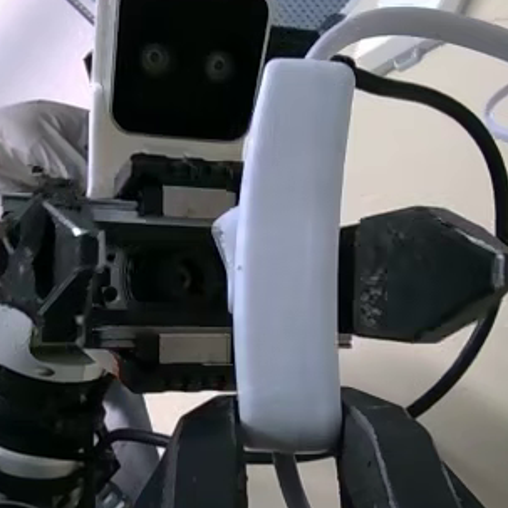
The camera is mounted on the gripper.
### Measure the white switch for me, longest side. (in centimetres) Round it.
5 cm.

